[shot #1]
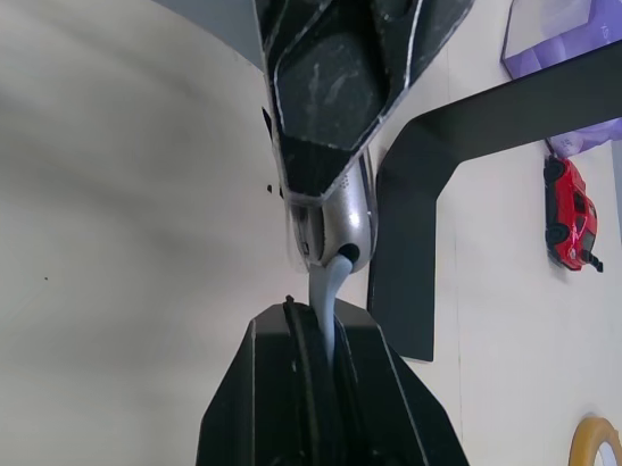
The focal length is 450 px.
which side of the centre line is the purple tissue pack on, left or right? right
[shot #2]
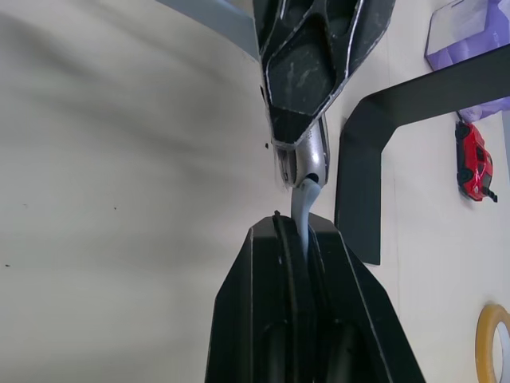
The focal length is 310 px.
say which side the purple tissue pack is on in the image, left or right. right
